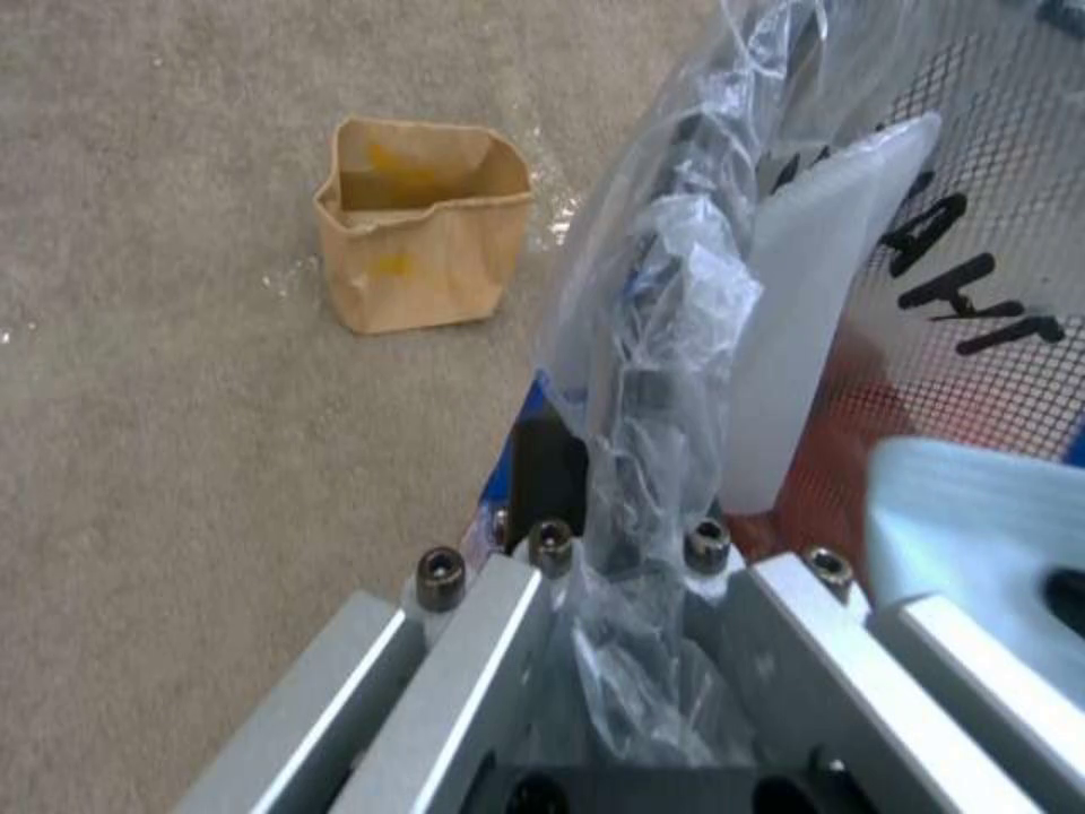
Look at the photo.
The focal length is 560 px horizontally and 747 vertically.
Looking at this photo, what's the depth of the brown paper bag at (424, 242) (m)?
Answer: The brown paper bag at (424, 242) sits about 0.443 m away.
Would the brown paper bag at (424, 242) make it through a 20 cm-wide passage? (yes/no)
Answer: Yes
